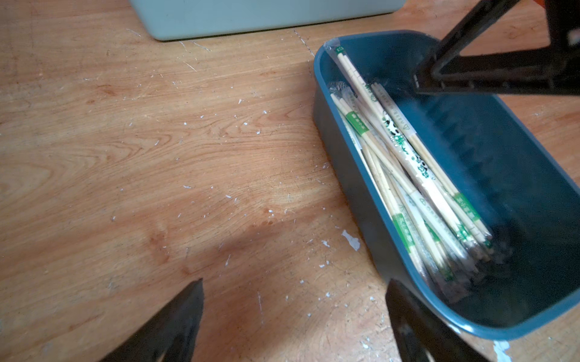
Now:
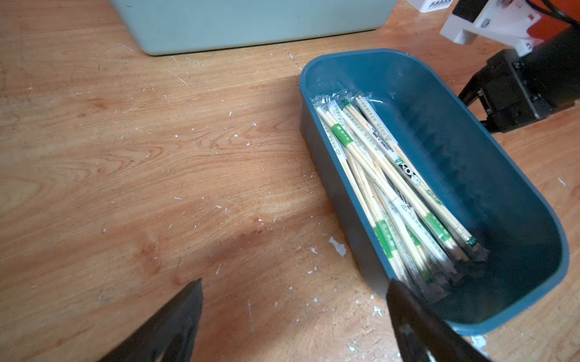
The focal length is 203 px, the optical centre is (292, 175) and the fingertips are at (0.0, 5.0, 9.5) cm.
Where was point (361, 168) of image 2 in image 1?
[377, 158]
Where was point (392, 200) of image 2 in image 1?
[410, 193]
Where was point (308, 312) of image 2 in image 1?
[320, 306]
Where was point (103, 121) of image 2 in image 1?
[111, 108]
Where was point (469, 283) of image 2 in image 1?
[492, 283]
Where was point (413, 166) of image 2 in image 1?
[432, 157]
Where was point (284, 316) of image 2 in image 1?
[295, 310]
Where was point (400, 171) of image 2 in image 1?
[418, 162]
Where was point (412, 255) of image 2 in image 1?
[430, 251]
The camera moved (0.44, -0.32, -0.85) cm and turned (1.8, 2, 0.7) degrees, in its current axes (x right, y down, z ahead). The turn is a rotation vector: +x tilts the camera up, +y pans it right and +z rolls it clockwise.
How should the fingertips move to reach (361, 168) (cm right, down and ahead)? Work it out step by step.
Match in image 1: (377, 158)
Lens distortion: small
Without the rotation = (377, 158) rotated by (-1.8, -2, -0.7) degrees = (368, 164)
Shift in x = 368 - 361 = 7 px, too small to triangulate
Depth ≈ 22.2 cm
Right of the camera = (x - centre x) * depth / focal length = (361 - 292) * 22.2 / 203 = 7.5 cm
Down from the camera = (y - centre y) * depth / focal length = (168 - 175) * 22.2 / 203 = -0.8 cm
From the fingertips = (right, down, depth) - fingertips = (7.5, -0.8, 22.2) - (0.0, 5.0, 9.5) = (7.5, -5.8, 12.7) cm
Between the fingers? no
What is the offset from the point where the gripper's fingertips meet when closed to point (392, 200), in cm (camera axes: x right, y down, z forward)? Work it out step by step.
Match in image 1: (410, 193)
Lens distortion: small
Without the rotation = (410, 193) rotated by (-1.8, -2, -0.7) degrees = (401, 198)
Shift in x = 401 - 392 = 9 px, too small to triangulate
Depth ≈ 20.6 cm
Right of the camera = (x - centre x) * depth / focal length = (392 - 292) * 20.6 / 203 = 10.1 cm
Down from the camera = (y - centre y) * depth / focal length = (200 - 175) * 20.6 / 203 = 2.5 cm
From the fingertips = (right, down, depth) - fingertips = (10.1, 2.5, 20.6) - (0.0, 5.0, 9.5) = (10.1, -2.5, 11.1) cm
Between the fingers? no
